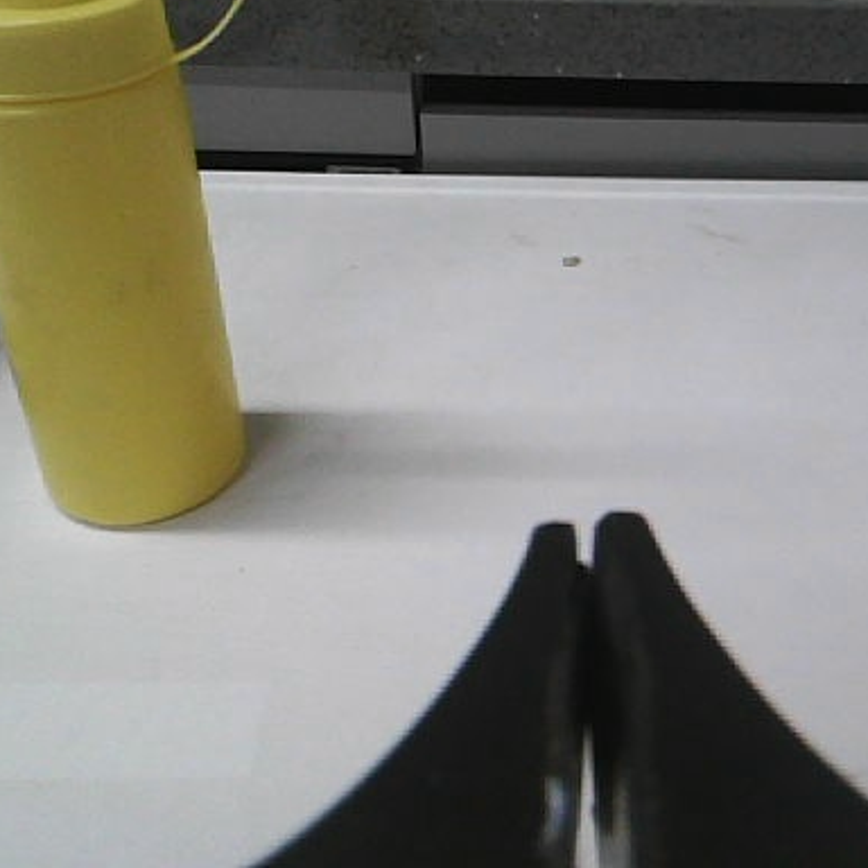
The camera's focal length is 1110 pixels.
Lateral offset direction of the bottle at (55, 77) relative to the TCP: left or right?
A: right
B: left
B
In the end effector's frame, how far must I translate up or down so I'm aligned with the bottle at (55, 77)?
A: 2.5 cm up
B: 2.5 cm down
A
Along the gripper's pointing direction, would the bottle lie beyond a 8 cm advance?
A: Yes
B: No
A
